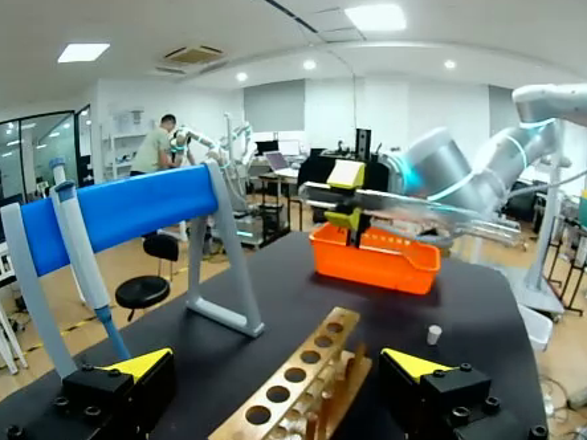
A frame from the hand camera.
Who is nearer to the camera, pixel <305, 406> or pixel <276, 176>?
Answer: pixel <305, 406>
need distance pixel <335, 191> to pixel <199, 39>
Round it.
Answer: ~3.9 metres
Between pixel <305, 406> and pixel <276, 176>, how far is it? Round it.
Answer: ~2.4 metres
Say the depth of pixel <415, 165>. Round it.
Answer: ~0.4 metres
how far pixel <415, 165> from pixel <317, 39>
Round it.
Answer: ~3.9 metres
